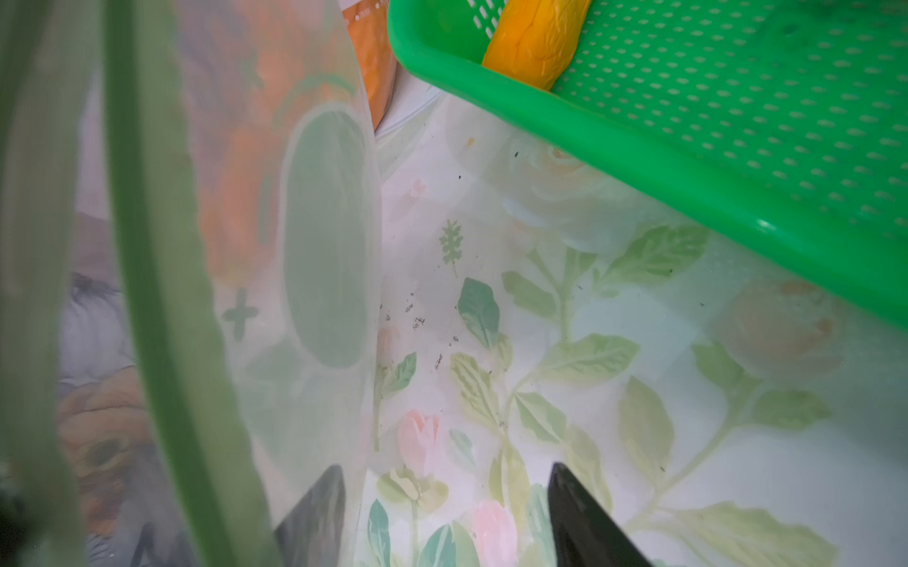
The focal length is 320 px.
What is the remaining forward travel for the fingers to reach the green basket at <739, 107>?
5.2 in
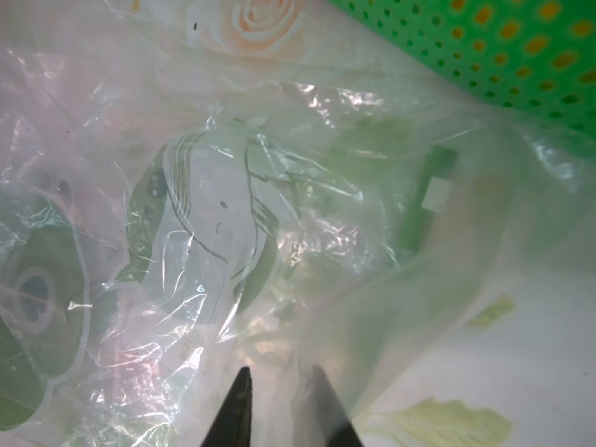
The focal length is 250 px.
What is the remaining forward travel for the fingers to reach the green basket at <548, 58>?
0.9 in
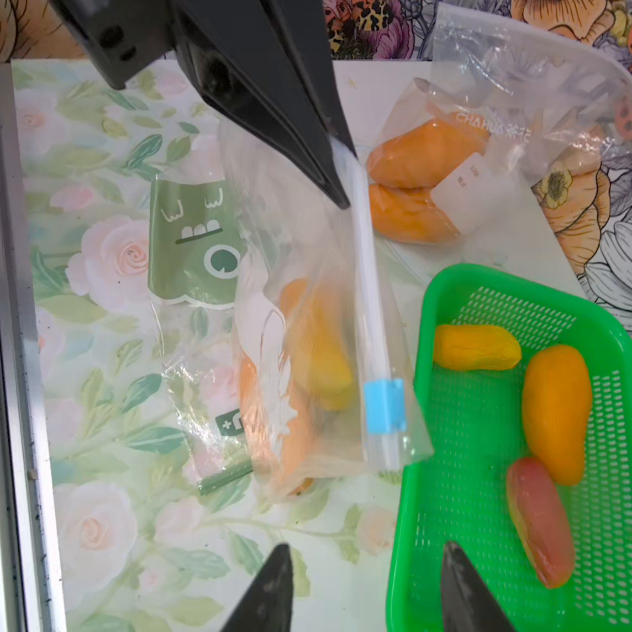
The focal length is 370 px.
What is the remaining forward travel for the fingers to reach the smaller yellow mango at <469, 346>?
12.8 in
